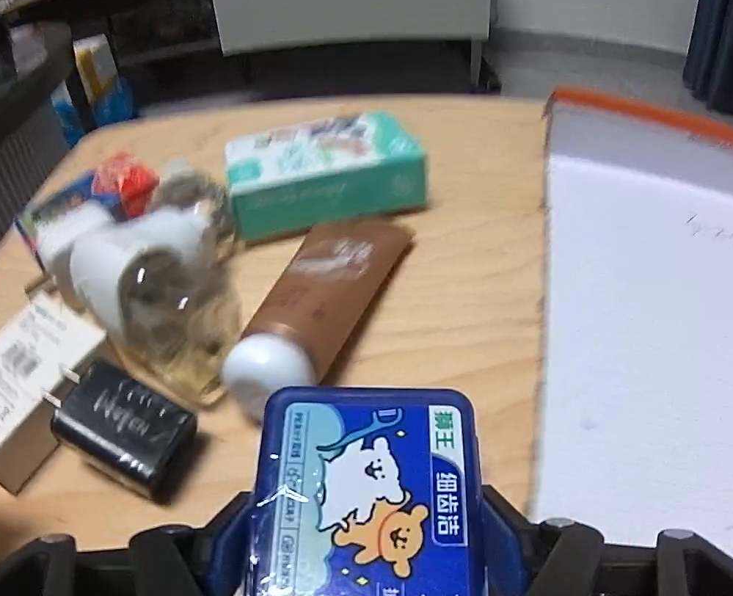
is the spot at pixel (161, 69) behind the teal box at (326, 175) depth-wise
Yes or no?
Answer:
Yes
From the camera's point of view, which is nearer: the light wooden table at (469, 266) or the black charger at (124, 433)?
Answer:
Looks like the black charger.
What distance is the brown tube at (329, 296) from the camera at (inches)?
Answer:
Roughly 8.5 inches from the viewpoint.
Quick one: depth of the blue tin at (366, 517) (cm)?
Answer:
The depth is 11.5 centimetres.
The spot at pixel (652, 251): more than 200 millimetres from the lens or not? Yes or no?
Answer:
Yes
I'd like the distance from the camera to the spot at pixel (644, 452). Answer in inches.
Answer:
7.1 inches from the camera.
